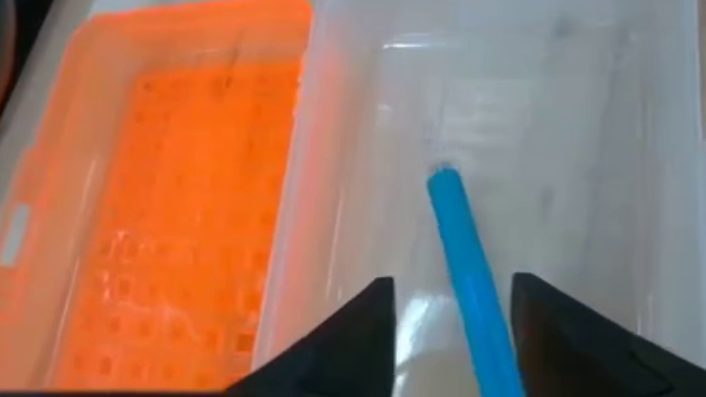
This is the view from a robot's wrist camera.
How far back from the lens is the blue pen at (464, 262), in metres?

Looks like 0.167 m.

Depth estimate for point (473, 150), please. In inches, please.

It's 7.6 in away.

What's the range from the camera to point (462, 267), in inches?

Estimated at 6.6 in.

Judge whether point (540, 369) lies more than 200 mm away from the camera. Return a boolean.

false

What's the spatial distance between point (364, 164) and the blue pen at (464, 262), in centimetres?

The distance is about 6.2 cm.

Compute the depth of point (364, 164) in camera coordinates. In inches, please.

Roughly 8.1 in.

